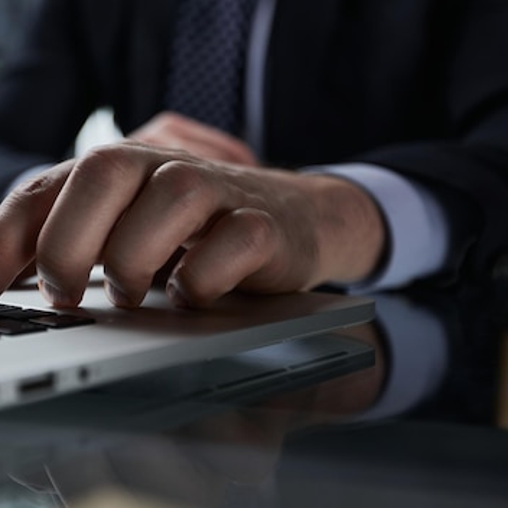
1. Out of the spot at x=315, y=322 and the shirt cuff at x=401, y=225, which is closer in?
the spot at x=315, y=322
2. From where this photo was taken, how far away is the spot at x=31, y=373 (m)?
0.328m
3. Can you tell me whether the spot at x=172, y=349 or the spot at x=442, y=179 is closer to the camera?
the spot at x=172, y=349
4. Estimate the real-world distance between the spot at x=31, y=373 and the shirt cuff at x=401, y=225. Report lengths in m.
0.272m
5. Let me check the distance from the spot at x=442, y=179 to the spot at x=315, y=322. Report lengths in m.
0.196m
